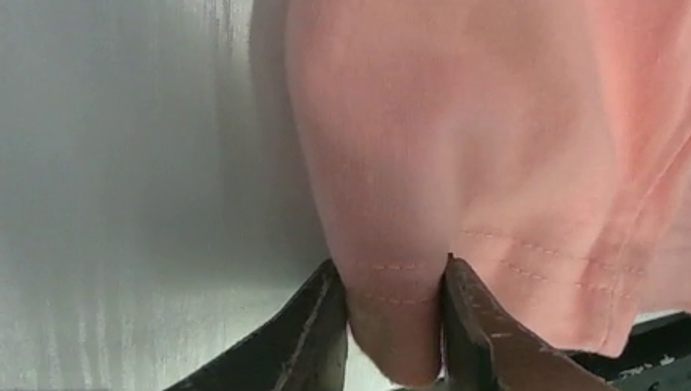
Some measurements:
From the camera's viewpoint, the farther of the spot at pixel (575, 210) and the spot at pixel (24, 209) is the spot at pixel (575, 210).
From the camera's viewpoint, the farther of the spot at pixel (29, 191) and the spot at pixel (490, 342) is the spot at pixel (29, 191).
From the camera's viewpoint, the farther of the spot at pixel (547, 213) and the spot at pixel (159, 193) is the spot at pixel (547, 213).
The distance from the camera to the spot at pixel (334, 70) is 4.8 inches.
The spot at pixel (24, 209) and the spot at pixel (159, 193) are 0.9 inches apart.
